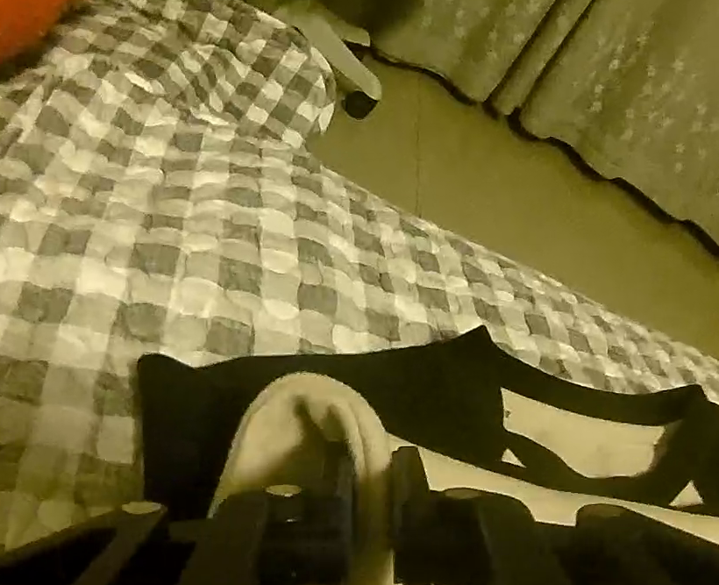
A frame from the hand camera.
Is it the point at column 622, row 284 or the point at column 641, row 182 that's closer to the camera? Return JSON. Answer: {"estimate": "point at column 622, row 284"}
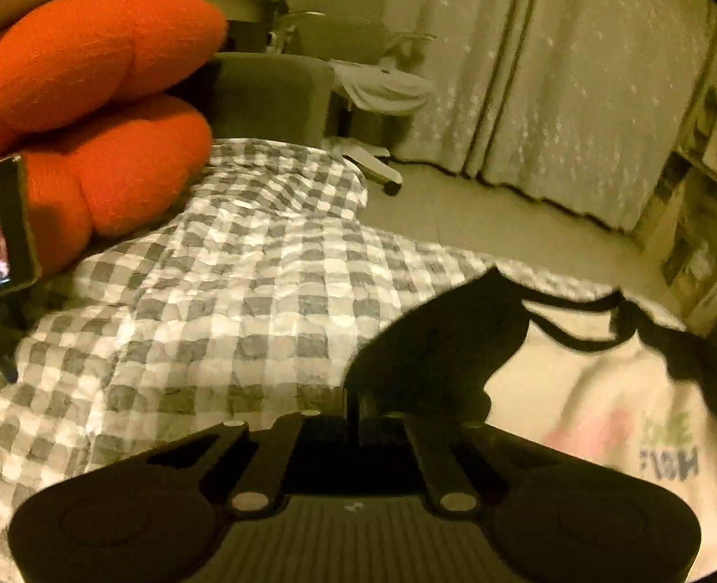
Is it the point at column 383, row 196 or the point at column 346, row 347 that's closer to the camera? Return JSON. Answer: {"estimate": "point at column 346, row 347"}
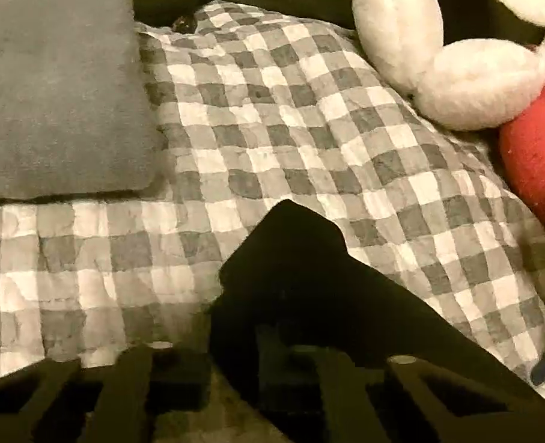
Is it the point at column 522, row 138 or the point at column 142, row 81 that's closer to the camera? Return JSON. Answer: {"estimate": "point at column 142, row 81"}
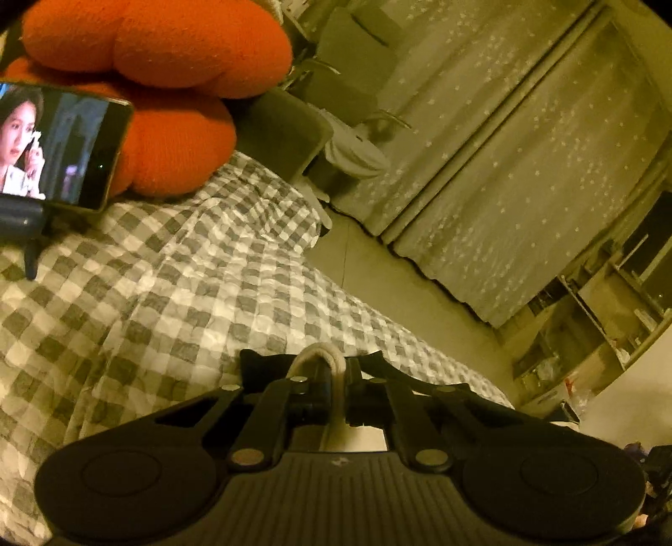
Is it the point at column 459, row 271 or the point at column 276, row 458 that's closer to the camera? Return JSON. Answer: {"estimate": "point at column 276, row 458"}
